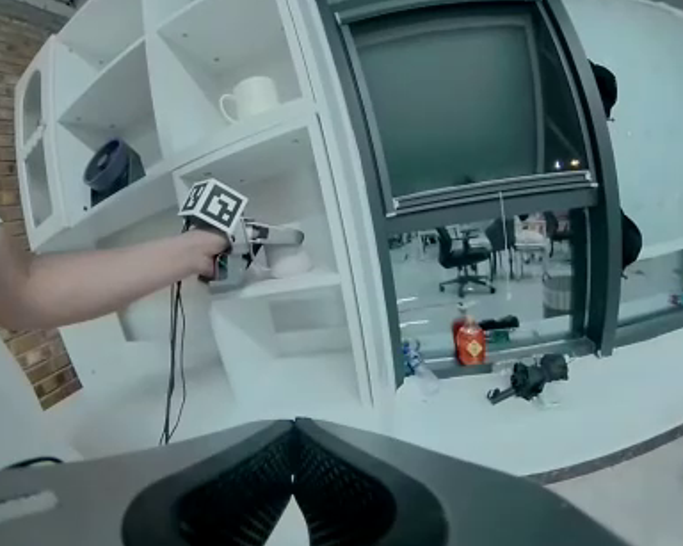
Which one is deeper in the image, the point at [372, 381] or the point at [331, 358]?
=> point at [331, 358]
Depth estimate for the point at [329, 120], please. [cm] Digits only.
=> 38.1
Less than 30 cm between the lens and the point at [162, 315]? (Y/N)
=> N.
Estimate depth: the point at [481, 152]. [cm] Digits only.
=> 99.5
